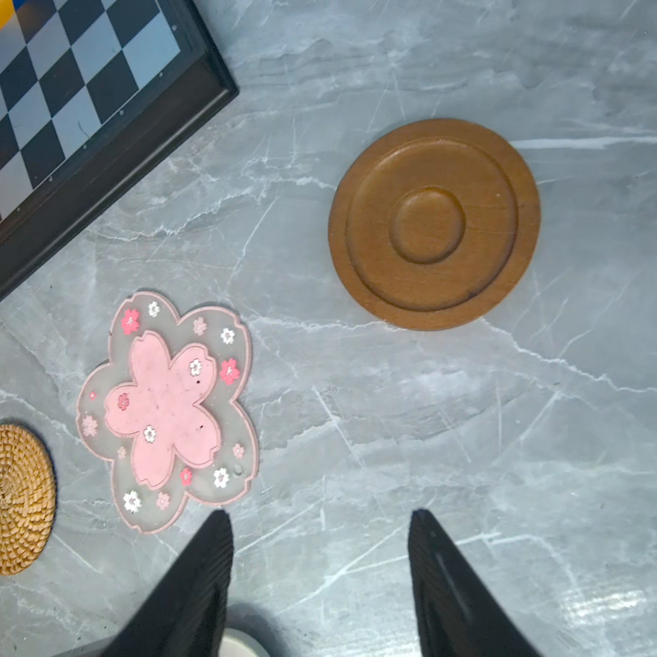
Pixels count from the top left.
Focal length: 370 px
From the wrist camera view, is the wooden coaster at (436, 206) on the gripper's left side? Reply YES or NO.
NO
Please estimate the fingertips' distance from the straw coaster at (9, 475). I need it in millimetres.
Roughly 325 millimetres.
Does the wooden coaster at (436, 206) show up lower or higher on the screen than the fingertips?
The wooden coaster at (436, 206) is higher in the picture.
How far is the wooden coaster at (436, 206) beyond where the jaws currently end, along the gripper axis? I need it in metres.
The wooden coaster at (436, 206) is 0.146 metres ahead.
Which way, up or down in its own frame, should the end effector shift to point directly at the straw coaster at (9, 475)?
For pointing at the straw coaster at (9, 475), the required vertical shift in the gripper frame is down.
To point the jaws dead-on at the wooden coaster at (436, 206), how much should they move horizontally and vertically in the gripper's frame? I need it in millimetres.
The gripper should go 67 millimetres right and 47 millimetres up.
